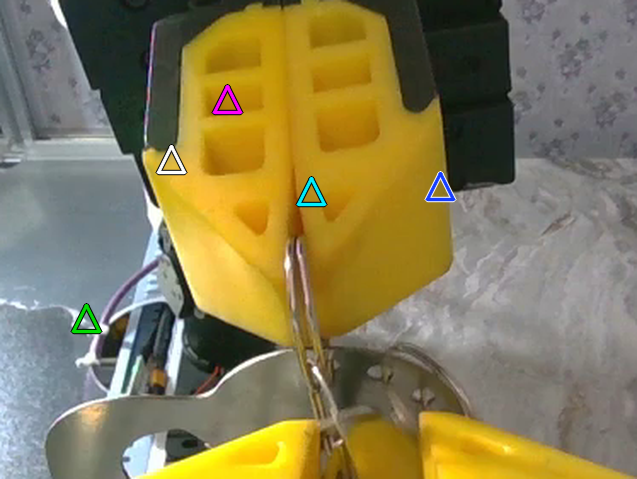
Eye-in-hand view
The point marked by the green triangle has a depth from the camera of 56 cm.
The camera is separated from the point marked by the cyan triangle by 10 cm.
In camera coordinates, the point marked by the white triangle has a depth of 11 cm.
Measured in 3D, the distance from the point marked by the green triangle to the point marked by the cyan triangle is 49 cm.
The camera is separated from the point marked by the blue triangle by 11 cm.
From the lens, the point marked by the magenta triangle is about 12 cm away.
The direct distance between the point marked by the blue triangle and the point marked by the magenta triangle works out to 4 cm.
